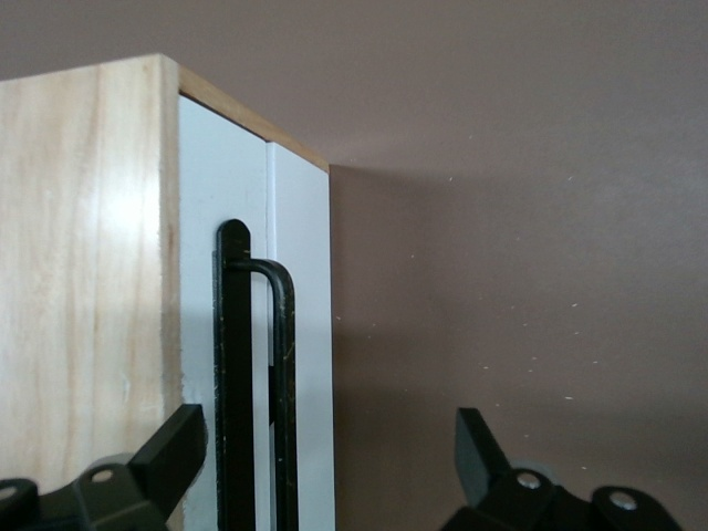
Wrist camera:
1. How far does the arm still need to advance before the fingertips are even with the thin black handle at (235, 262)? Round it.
5 centimeters
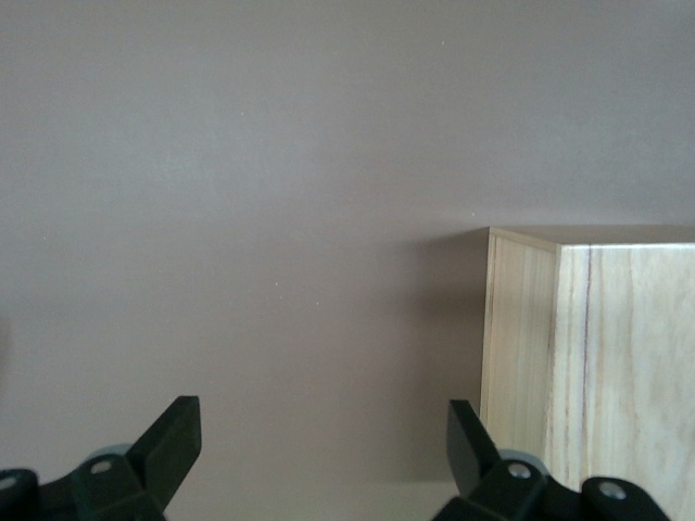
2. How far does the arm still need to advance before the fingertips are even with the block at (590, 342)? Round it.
25 centimeters
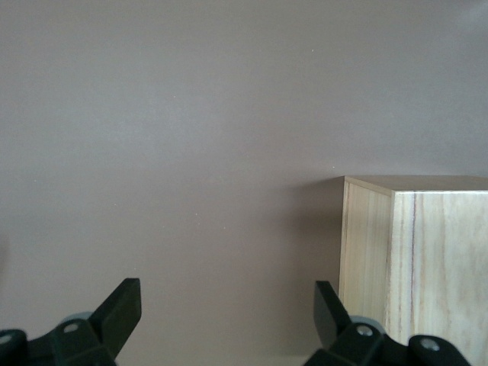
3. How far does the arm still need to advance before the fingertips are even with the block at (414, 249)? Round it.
25 centimeters
